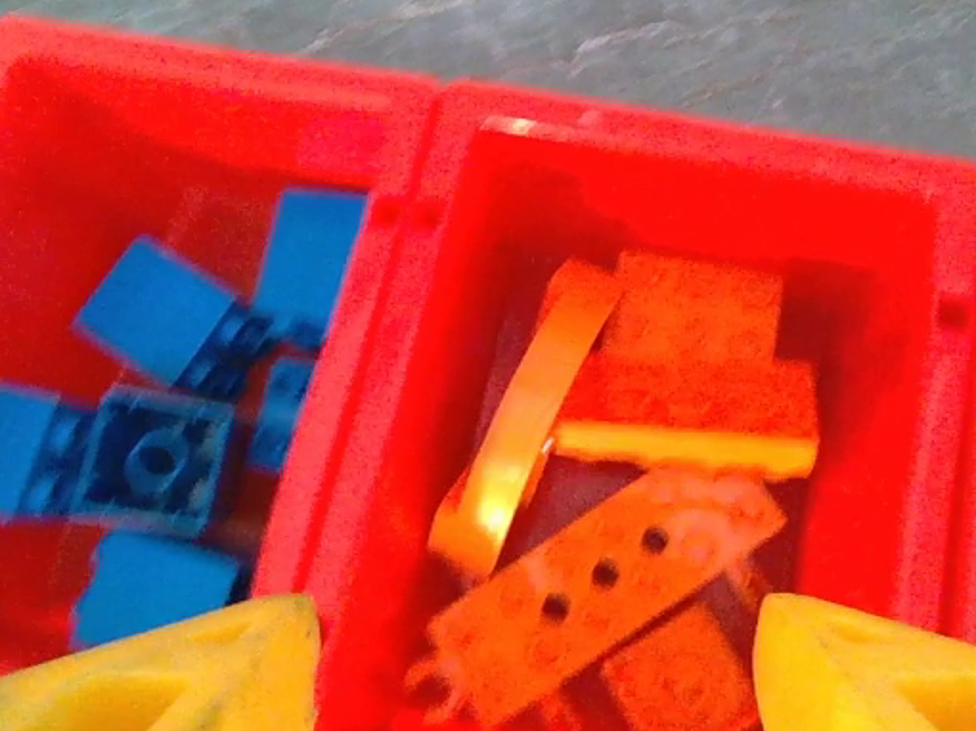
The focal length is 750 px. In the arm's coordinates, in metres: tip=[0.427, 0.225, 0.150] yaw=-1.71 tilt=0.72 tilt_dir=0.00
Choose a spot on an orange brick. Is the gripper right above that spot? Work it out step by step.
Orange brick: pixel (687, 309)
Spot straight below the gripper: (590, 588)
Error right in the picture ~ 0.030 m
Error up in the picture ~ 0.075 m
Picture right, in the arm's axes = (cos(yaw), sin(yaw)) = (cos(-1.71), sin(-1.71)) = (-0.139, -0.990)
Picture up, in the arm's axes = (-sin(yaw), cos(yaw)) = (0.990, -0.139)
Move = error right * picture right + error up * picture up = 0.030 * (-0.139, -0.990) + 0.075 * (0.990, -0.139) = (0.070, -0.040) m
Goal = tip + move = (0.427, 0.225) + (0.070, -0.040) = (0.497, 0.185) m
Distance to move = sqrt(0.070**2 + (-0.040)**2) = 0.081 m
Lined up (within 0.02 m)? 0.081 >= 0.02, so no
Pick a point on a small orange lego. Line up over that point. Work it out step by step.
Small orange lego: pixel (678, 686)
Spot straight below the gripper: (590, 588)
Error right in the picture ~ 0.023 m
Error up in the picture ~ -0.025 m
Picture right, in the arm's axes = (cos(yaw), sin(yaw)) = (cos(-1.71), sin(-1.71)) = (-0.139, -0.990)
Picture up, in the arm's axes = (-sin(yaw), cos(yaw)) = (0.990, -0.139)
Move = error right * picture right + error up * picture up = 0.023 * (-0.139, -0.990) + (-0.025) * (0.990, -0.139) = (-0.028, -0.019) m
Goal = tip + move = (0.427, 0.225) + (-0.028, -0.019) = (0.399, 0.206) m
Distance to move = sqrt((-0.028)**2 + (-0.019)**2) = 0.034 m
Lined up to begin with (within 0.02 m)? 0.034 >= 0.02, so no
